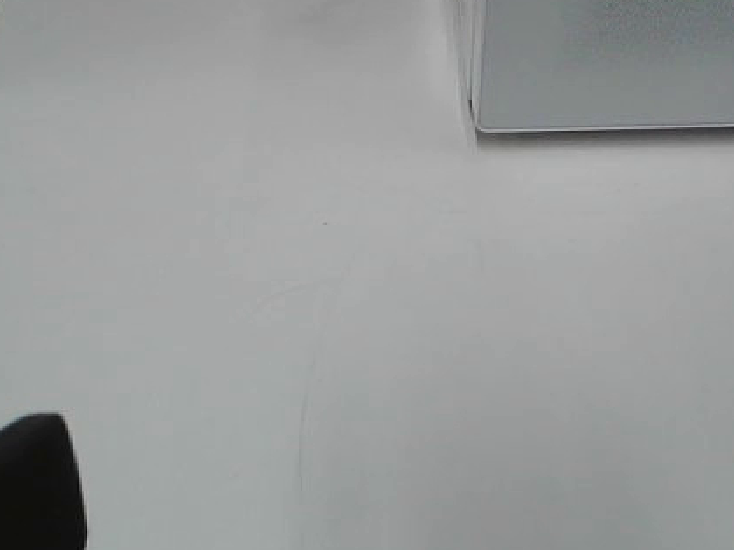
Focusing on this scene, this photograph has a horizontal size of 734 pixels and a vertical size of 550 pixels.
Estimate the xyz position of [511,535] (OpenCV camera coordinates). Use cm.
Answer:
(6.4, 11.5, 37.8)

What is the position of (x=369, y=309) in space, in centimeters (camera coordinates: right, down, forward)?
(0.1, 1.9, 46.5)

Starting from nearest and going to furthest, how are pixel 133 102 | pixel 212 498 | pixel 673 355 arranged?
pixel 212 498
pixel 673 355
pixel 133 102

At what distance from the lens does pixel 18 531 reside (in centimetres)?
10.7

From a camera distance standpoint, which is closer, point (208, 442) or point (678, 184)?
point (208, 442)

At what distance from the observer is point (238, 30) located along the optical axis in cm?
64.2

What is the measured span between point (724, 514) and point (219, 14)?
0.491 m

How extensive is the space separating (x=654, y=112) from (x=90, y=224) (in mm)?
346

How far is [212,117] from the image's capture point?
0.578 meters

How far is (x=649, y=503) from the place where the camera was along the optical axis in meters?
0.383

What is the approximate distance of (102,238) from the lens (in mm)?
510

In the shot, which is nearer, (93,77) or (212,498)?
(212,498)

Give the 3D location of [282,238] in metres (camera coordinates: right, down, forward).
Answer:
(-0.049, -0.021, 0.503)

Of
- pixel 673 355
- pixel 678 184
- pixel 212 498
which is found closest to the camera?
pixel 212 498

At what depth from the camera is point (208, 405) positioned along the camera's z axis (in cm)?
43.1

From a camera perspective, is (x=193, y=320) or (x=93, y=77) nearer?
(x=193, y=320)

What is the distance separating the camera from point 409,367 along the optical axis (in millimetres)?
439

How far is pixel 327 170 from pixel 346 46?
0.434 ft

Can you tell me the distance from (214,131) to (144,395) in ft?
0.663

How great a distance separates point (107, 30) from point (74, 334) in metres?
0.282

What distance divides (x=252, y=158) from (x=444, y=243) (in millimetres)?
141

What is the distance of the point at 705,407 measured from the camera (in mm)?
413

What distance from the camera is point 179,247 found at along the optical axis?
1.649ft
